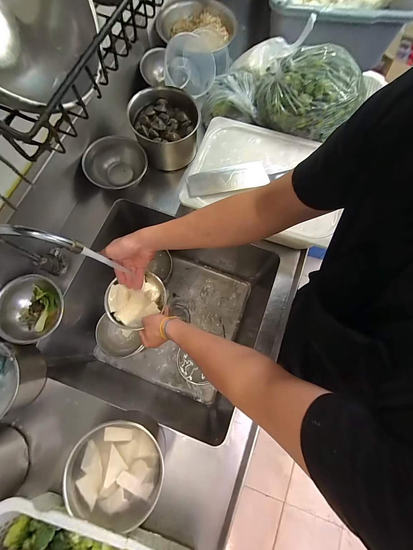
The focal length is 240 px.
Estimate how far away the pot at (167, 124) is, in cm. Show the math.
Edge pixels: (165, 86), (165, 172)
Real span ≈ 25.3 cm
Span in the image = 172 − 86 = 86 px
Distance = focal length × real span ÷ span in the image = 240 × 25.3 ÷ 86 = 70.6 cm
